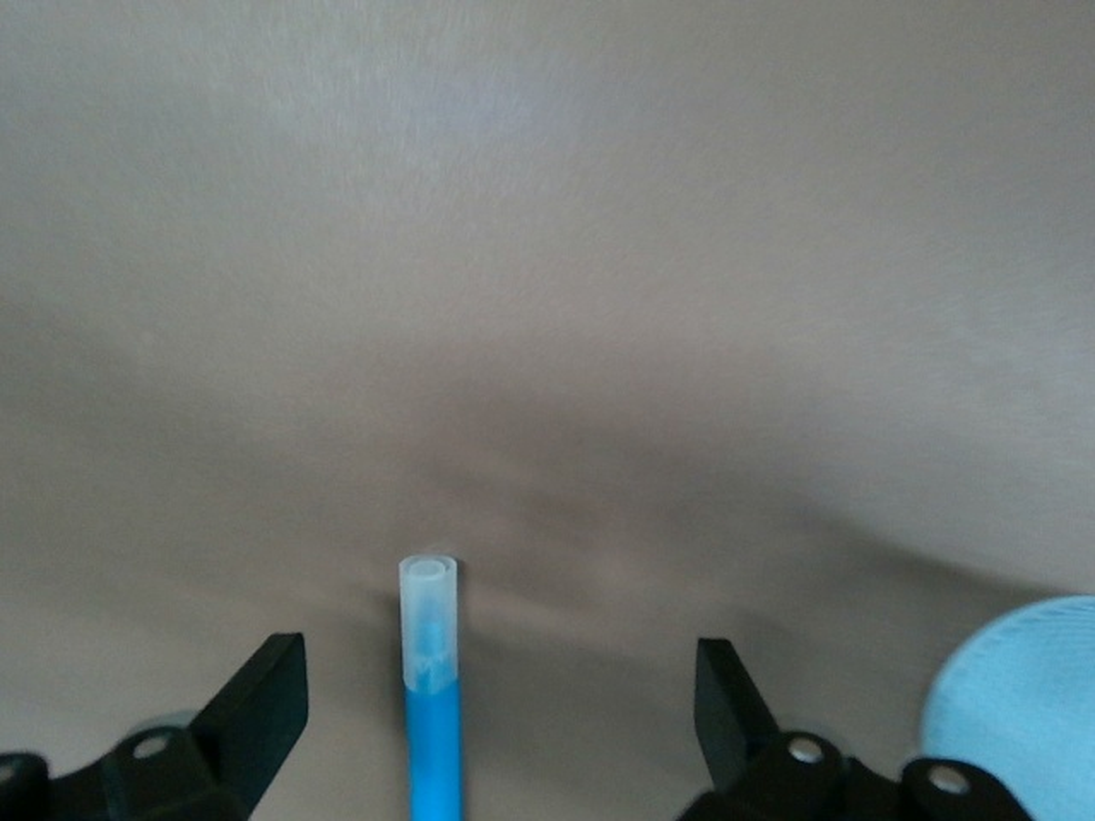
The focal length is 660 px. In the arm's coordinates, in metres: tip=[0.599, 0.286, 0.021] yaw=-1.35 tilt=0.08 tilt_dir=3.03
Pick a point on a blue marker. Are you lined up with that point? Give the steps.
Blue marker: at (428, 577)
Spot straight below the gripper: (514, 606)
Gap right in the image ≈ -0.023 m
Gap up in the image ≈ 0.012 m
Image right, in the arm's axes = (cos(yaw), sin(yaw)) = (cos(-1.35), sin(-1.35)) = (0.219, -0.976)
Image up, in the arm's axes = (-sin(yaw), cos(yaw)) = (0.976, 0.219)
Move = gap right * image right + gap up * image up = -0.023 * (0.219, -0.976) + 0.012 * (0.976, 0.219) = (0.007, 0.025) m
Target = tip + move = (0.599, 0.286) + (0.007, 0.025) = (0.606, 0.311) m
Length of the move = sqrt(0.007^2 + 0.025^2) = 0.026 m
Lined up (within 0.02 m)? 0.026 >= 0.02, so no
